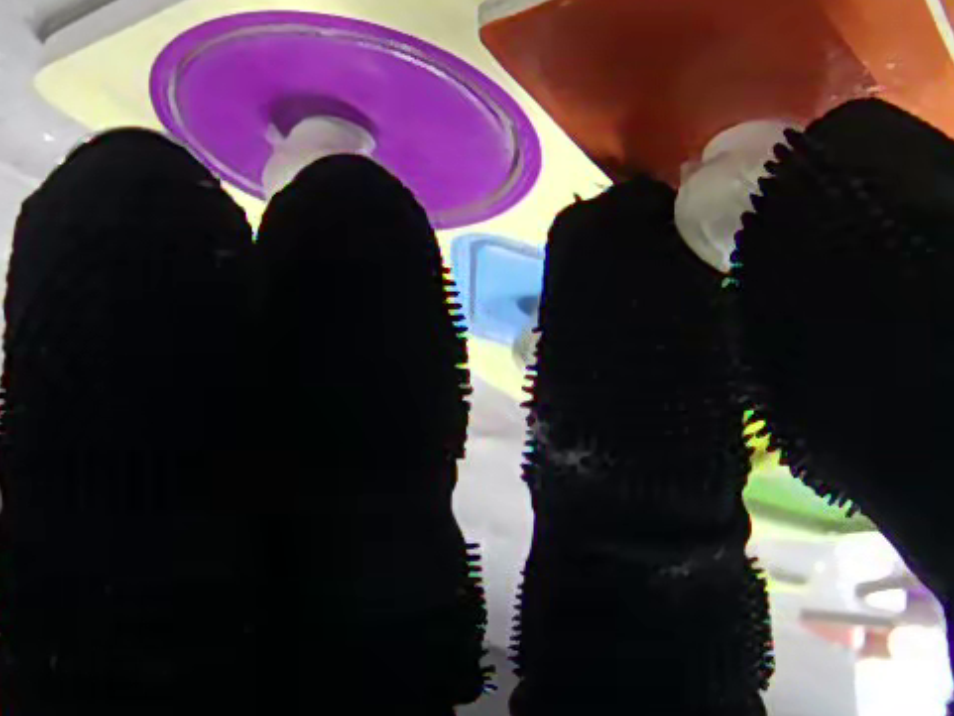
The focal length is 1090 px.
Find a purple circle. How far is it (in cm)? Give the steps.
Pixel: (260, 68)
Edge pixels: (152, 79), (538, 149)
Size in the image = √((538 − 152)² + (149 − 79)²) = 392 px
Real size ≈ 4.8 cm
Depth = focal length × real size ÷ size in the image = 1090 × 4.8 ÷ 392 = 13.3 cm
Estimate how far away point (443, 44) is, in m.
0.117
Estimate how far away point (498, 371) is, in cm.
22.8
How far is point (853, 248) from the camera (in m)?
0.074
